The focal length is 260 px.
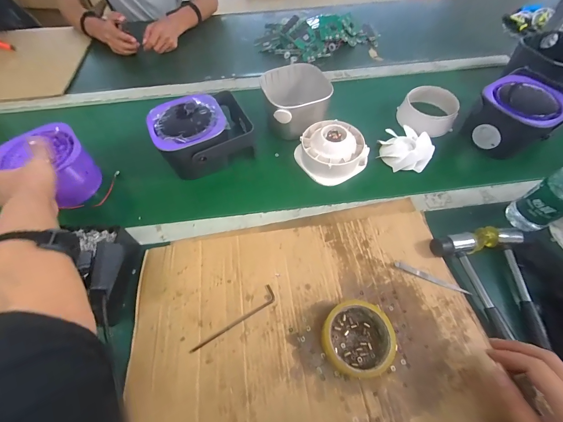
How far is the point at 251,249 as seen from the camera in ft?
1.442

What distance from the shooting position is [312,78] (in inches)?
24.61

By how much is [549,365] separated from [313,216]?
34.2 centimetres

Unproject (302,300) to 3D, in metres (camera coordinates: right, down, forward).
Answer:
(0.033, 0.139, 0.401)

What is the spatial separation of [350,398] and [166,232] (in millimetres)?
393

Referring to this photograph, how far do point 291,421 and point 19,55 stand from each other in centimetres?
120.7

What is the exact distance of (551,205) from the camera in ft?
1.379

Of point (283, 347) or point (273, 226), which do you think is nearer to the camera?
point (283, 347)

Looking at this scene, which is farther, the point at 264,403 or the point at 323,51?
the point at 323,51

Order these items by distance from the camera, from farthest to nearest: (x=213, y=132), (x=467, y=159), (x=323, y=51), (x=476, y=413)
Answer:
1. (x=323, y=51)
2. (x=467, y=159)
3. (x=213, y=132)
4. (x=476, y=413)

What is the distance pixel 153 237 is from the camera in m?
0.476

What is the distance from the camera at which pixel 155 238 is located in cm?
47.3

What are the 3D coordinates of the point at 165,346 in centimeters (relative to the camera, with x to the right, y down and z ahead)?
(-16.5, 19.4, 36.8)

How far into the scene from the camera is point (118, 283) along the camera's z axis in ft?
1.377

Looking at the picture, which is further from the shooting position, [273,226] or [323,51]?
[323,51]

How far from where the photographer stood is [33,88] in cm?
71.4

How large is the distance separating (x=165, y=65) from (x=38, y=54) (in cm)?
36.9

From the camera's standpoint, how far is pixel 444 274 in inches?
16.60

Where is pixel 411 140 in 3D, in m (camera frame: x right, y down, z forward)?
(0.282, -0.152, 0.561)

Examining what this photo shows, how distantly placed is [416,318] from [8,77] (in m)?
1.173

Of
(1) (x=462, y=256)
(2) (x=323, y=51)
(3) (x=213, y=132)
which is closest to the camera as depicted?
(1) (x=462, y=256)

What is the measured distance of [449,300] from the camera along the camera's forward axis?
39.9 centimetres

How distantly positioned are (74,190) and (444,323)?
709 mm
